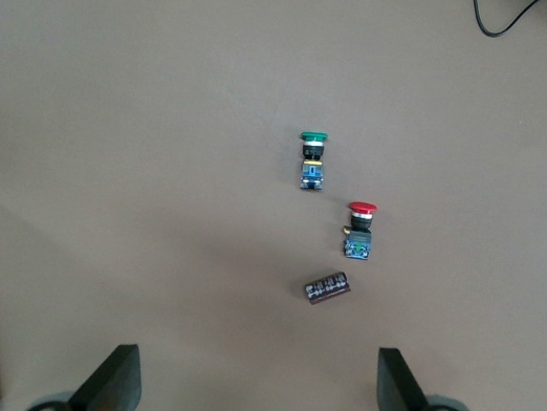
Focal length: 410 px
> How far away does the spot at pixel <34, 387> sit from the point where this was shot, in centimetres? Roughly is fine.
64cm.
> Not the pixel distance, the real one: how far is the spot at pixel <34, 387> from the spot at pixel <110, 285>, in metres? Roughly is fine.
0.21m.
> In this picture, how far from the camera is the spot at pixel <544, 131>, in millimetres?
571mm.
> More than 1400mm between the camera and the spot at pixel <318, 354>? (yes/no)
No.
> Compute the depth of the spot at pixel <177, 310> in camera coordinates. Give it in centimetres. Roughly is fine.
62cm.
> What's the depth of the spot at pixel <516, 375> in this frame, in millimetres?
608mm.
